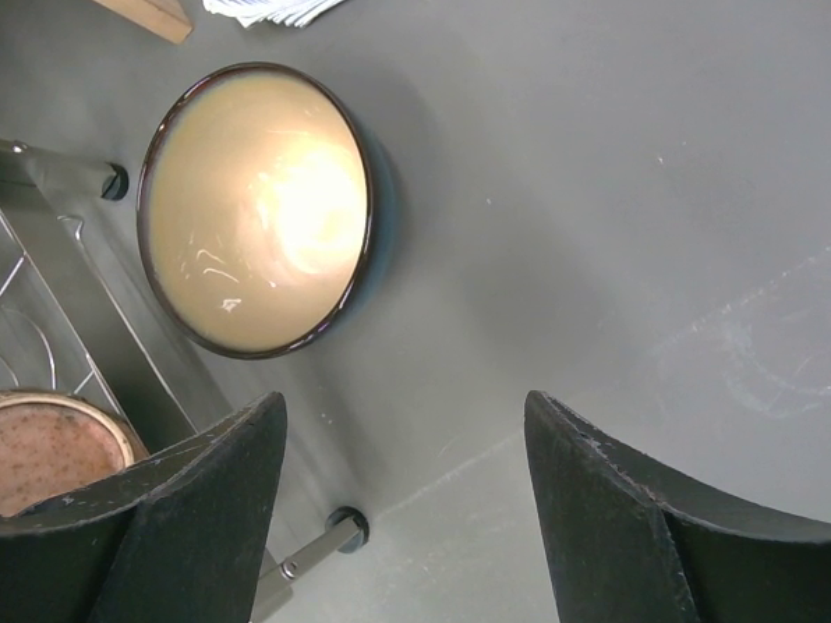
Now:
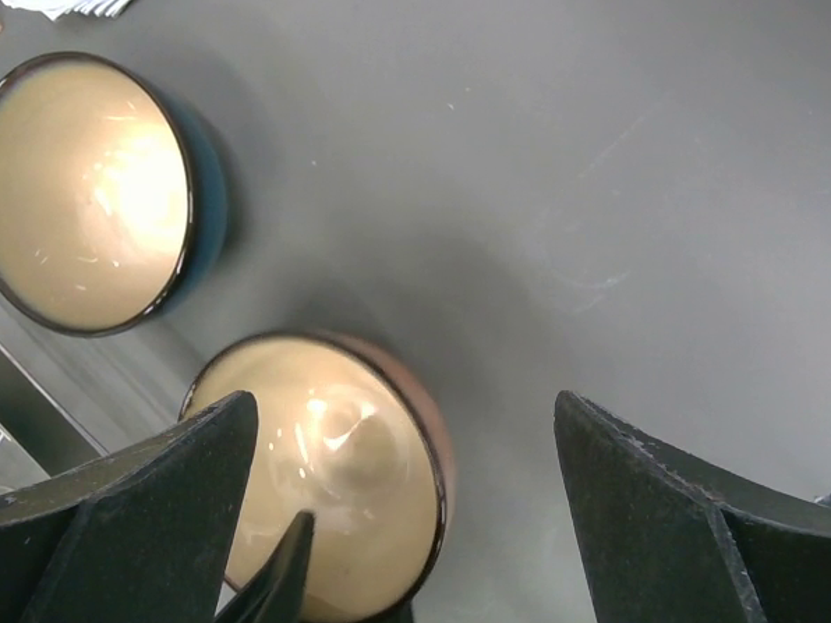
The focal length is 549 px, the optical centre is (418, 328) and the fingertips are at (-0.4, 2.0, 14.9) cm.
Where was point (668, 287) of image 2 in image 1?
out of view
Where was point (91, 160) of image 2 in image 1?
[259, 172]
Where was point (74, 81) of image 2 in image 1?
[263, 91]
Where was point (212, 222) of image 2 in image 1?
[380, 253]
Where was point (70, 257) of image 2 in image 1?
[224, 270]
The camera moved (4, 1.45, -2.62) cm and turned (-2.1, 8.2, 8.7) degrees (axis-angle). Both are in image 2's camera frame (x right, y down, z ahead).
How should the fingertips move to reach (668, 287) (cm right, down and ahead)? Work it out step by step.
Match in image 1: out of view, so can't triangulate
Depth by eye ≈ 24.3 cm
Right of the camera = (x - centre x) * depth / focal length = (668 - 418) * 24.3 / 549 = 11.1 cm
Down from the camera = (y - centre y) * depth / focal length = (287 - 328) * 24.3 / 549 = -1.8 cm
Offset = (right, down, depth) - fingertips = (11.1, -1.8, 24.3) - (-0.4, 2.0, 14.9) = (11.5, -3.8, 9.4) cm
Would the fingertips close on that exact spot? no
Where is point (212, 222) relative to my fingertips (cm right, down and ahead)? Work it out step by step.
Match in image 1: (380, 253)
Lens distortion: small
Corrected for the turn = (380, 253) rotated by (2.1, -8.2, -8.7) degrees = (287, 243)
Shift in x = 287 - 212 = 75 px
Pixels from centre = 287 - 418 = -131 px
Depth = (focal length * move right - pixels from centre * move ahead) / shift = (549 * 4 - (-131) * (-2.62)) / 75 = (2196 - 343.22) / 75 = 1852.78 / 75 = 24.7 cm
Right of the camera = (x - centre x) * depth / focal length = (212 - 418) * 24.7 / 549 = -9.3 cm
Down from the camera = (y - centre y) * depth / focal length = (222 - 328) * 24.7 / 549 = -4.8 cm
Offset = (right, down, depth) - fingertips = (-9.3, -4.8, 24.7) - (-0.4, 2.0, 14.9) = (-8.9, -6.8, 9.8) cm
Would the fingertips close on that exact spot? no
